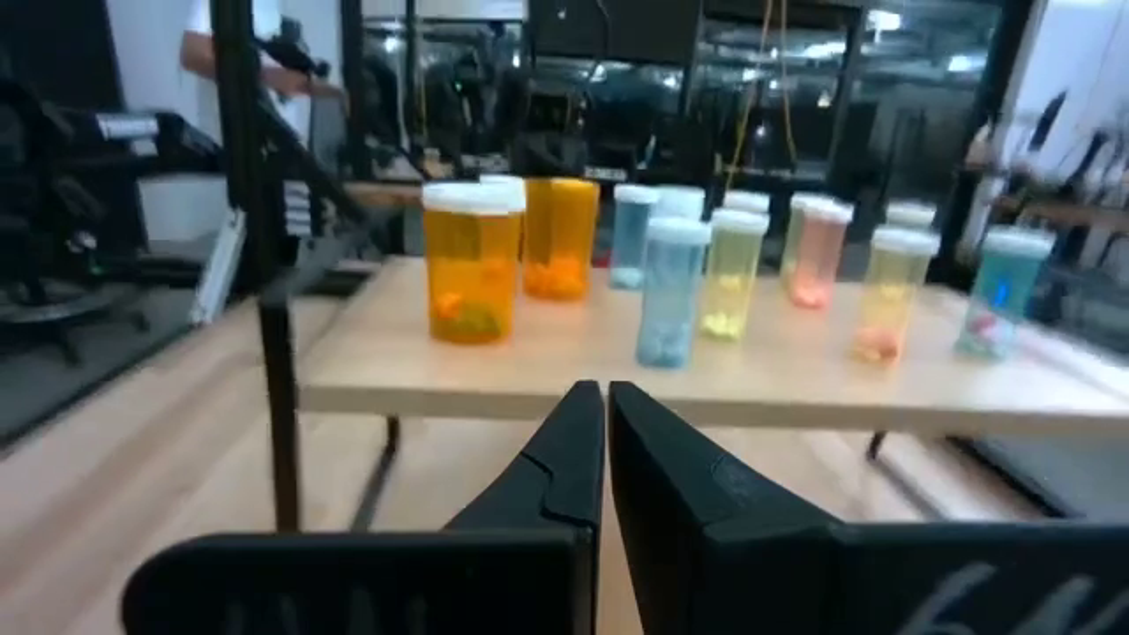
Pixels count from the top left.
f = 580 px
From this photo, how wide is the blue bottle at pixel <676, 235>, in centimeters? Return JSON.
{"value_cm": 2.3}

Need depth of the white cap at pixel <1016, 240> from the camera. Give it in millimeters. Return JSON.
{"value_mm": 280}

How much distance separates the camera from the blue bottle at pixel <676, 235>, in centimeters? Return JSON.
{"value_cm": 23.1}

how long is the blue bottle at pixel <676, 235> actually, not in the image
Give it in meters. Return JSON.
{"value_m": 0.065}

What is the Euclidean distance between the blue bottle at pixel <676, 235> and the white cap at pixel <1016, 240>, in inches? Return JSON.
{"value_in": 7.3}

